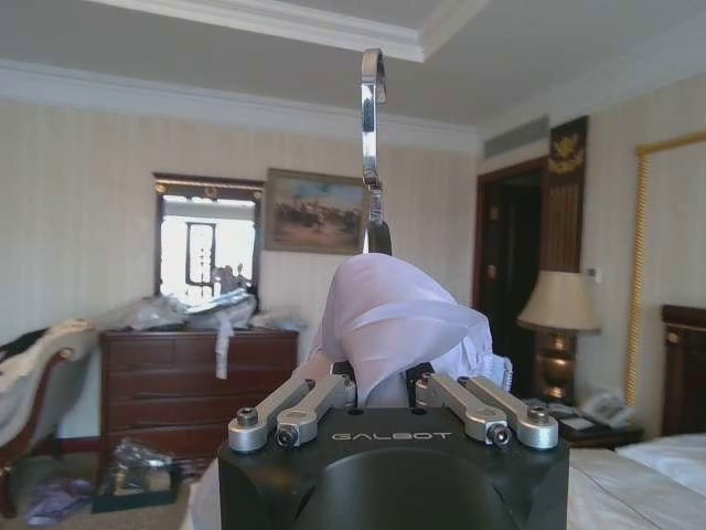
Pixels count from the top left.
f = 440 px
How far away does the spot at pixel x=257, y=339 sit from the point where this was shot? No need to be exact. Looks like 2.8m.
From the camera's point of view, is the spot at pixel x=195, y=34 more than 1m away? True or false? True.
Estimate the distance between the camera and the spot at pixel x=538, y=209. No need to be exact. Around 3.7m.
